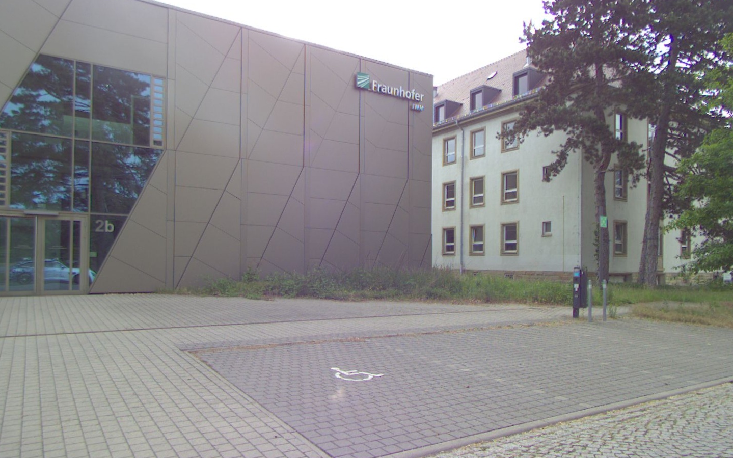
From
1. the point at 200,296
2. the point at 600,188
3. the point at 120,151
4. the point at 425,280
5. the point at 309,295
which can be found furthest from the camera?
the point at 120,151

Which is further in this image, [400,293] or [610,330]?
[400,293]

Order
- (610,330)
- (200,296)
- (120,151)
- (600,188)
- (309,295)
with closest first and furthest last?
(610,330), (200,296), (309,295), (600,188), (120,151)

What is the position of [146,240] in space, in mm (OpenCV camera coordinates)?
(-7641, 393, 16962)

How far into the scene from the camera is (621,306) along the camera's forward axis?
1675 cm

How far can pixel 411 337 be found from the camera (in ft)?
32.4

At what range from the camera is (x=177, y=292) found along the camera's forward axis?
53.5 feet

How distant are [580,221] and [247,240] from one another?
21451 mm

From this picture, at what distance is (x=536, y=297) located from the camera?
18425 millimetres

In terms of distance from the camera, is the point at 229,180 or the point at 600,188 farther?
the point at 600,188

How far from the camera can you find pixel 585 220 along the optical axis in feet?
104

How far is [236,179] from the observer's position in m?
18.9

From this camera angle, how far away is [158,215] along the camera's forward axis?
56.5 ft

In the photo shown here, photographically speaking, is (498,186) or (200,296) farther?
(498,186)

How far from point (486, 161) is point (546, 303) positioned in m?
21.5

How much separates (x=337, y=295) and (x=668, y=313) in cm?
979

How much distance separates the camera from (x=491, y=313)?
45.9ft

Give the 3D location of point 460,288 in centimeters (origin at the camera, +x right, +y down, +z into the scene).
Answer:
(341, 210, 1849)

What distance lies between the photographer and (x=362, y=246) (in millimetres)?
22150

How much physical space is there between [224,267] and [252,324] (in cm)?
848

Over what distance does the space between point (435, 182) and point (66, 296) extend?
31588 millimetres

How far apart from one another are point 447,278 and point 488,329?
7.95 meters

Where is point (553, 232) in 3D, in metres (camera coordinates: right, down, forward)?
(11.76, 0.24, 32.54)
